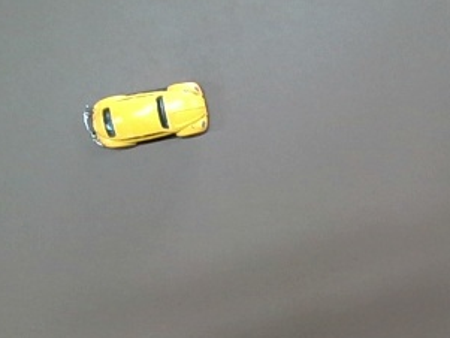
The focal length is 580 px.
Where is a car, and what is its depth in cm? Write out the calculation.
Position in the image: (147, 115)
Opposite edges: (88, 129), (206, 105)
Size in pixels = sqrt((206 - 88)^2 + (129 - 105)^2) = 120 px
Physical size ≈ 11.4 cm
Depth = focal length * physical size / size in pixels = 580 * 11.4 / 120 = 55.1 cm
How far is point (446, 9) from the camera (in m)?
0.545
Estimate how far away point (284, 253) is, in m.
0.591
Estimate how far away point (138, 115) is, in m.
0.524
